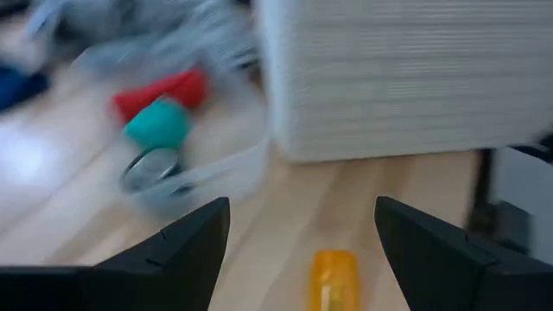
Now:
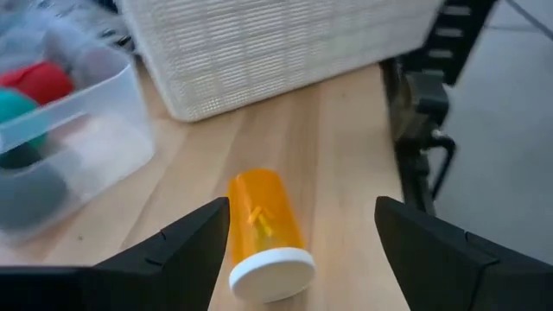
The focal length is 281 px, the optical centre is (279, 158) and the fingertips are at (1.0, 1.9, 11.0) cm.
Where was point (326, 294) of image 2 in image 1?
out of view
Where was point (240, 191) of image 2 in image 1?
[325, 264]
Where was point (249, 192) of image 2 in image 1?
[331, 267]
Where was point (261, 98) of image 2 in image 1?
[357, 157]
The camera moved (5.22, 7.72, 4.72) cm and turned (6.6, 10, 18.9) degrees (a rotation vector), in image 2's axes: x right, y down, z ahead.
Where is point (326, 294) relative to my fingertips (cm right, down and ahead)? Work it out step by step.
Match in image 1: out of view, so can't triangulate
Depth by eye ≈ 16.0 cm
Right of the camera = (x − centre x) × depth ÷ focal length = (326 − 279) × 16.0 ÷ 281 = 2.7 cm
Down from the camera = (y − centre y) × depth ÷ focal length = (294 − 158) × 16.0 ÷ 281 = 7.7 cm
From the fingertips = (right, down, depth) − fingertips = (2.7, 7.7, 16.0) − (1.0, 1.9, 11.0) = (1.7, 5.8, 5.0) cm
Would closing now pinch that exact spot? no
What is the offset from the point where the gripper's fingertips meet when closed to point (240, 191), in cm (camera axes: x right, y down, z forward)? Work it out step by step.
Match in image 1: (325, 264)
Lens distortion: small
Without the rotation = (325, 264) rotated by (-6.6, -10, -18.9) degrees = (315, 286)
Disparity in y = 286 − 191 = 95 px
Pixels from centre = 286 − 158 = 128 px
Depth = (focal length × move down − pixels from centre × move ahead) ÷ disparity = (281 × 7.72 − 128 × 4.72) ÷ 95 = (2169.32 − 604.16) ÷ 95 = 1565.16 ÷ 95 = 16.5 cm
Right of the camera = (x − centre x) × depth ÷ focal length = (240 − 279) × 16.5 ÷ 281 = -2.3 cm
Down from the camera = (y − centre y) × depth ÷ focal length = (191 − 158) × 16.5 ÷ 281 = 1.9 cm
From the fingertips = (right, down, depth) − fingertips = (-2.3, 1.9, 16.5) − (1.0, 1.9, 11.0) = (-3.3, 0.0, 5.5) cm
Would closing now pinch that exact spot? no
